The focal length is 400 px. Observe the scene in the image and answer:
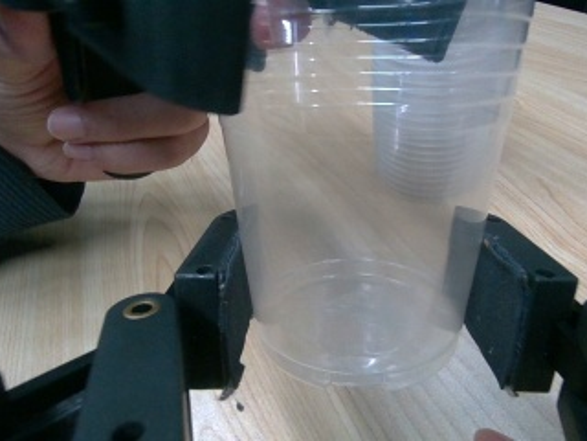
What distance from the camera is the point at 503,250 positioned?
0.08 meters

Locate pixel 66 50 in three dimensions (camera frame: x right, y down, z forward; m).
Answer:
(-0.079, -0.059, 0.143)

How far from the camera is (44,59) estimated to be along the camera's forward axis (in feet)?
0.47

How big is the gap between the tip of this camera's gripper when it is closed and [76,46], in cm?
11.6

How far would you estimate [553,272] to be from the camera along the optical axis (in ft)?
0.24

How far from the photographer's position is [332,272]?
0.08 metres

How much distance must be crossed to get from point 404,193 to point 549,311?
0.04m

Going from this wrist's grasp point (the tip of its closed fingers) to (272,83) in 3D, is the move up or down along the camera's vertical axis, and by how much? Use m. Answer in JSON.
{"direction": "up", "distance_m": 0.027}

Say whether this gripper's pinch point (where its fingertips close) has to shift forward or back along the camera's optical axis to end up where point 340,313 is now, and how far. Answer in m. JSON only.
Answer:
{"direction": "back", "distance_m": 0.032}

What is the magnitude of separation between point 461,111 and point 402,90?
1.1 centimetres

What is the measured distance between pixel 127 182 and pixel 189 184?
0.168 feet

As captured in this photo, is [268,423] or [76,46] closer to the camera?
[76,46]

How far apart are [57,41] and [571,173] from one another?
273 millimetres

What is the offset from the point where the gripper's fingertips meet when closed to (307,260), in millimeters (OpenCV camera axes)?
(-12, 1, -36)

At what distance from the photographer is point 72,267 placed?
0.25 meters

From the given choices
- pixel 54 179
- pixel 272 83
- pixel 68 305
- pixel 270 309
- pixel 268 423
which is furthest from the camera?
pixel 68 305

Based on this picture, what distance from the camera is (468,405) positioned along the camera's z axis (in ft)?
0.50

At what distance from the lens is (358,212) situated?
0.07 meters

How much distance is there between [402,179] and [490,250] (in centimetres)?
3.1

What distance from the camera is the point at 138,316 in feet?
0.23

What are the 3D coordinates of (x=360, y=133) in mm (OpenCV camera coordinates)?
(11, -14, 63)

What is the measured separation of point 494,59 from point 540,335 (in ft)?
0.17

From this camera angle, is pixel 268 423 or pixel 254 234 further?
pixel 268 423

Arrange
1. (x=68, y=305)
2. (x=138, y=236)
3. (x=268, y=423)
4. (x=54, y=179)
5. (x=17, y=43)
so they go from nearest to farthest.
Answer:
1. (x=17, y=43)
2. (x=268, y=423)
3. (x=54, y=179)
4. (x=68, y=305)
5. (x=138, y=236)

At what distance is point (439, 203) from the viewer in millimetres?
70

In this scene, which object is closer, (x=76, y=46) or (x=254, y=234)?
(x=254, y=234)

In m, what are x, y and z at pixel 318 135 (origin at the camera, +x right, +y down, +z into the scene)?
(0.004, -0.014, 0.063)
